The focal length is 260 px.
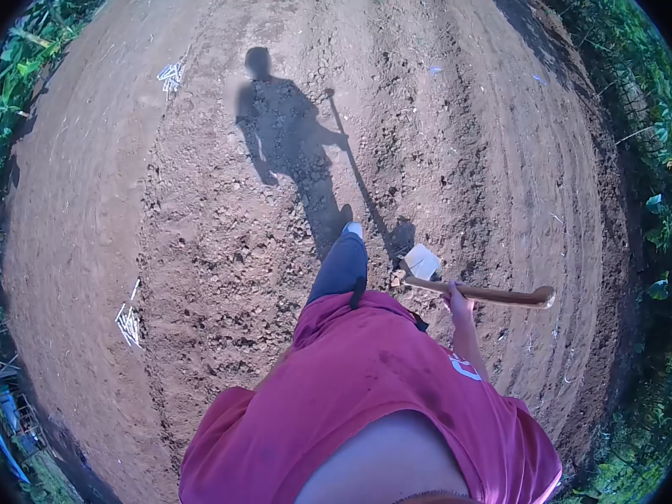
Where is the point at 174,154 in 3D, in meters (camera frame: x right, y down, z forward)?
(-1.022, -0.626, 1.328)

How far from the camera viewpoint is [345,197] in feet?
4.681

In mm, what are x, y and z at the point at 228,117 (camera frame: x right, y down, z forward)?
(-682, -861, 1387)

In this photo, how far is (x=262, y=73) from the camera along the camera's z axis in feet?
4.494

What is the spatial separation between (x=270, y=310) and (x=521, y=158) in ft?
6.340

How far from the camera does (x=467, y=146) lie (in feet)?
4.599

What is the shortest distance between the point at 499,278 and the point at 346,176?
3.581ft

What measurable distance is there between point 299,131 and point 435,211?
36.48 inches

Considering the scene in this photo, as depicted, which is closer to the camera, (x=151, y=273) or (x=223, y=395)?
(x=223, y=395)

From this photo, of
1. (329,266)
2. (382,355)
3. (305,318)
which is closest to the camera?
(382,355)

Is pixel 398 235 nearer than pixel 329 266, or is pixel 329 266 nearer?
pixel 329 266

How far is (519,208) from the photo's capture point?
4.454ft

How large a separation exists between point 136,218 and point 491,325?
2482 mm

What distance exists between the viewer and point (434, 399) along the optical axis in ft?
0.623

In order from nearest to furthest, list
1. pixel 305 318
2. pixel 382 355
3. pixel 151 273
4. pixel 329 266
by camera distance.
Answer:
pixel 382 355 → pixel 305 318 → pixel 329 266 → pixel 151 273

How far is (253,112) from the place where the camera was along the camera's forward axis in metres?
1.384

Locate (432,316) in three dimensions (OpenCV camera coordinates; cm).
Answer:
(57.5, 38.3, 143.7)

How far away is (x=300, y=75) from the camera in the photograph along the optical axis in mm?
1374

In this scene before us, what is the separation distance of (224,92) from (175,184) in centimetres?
72.4

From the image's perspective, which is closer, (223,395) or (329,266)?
(223,395)

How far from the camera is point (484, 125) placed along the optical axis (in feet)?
4.372

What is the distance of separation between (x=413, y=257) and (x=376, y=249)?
0.743ft

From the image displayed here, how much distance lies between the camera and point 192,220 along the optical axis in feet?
4.685
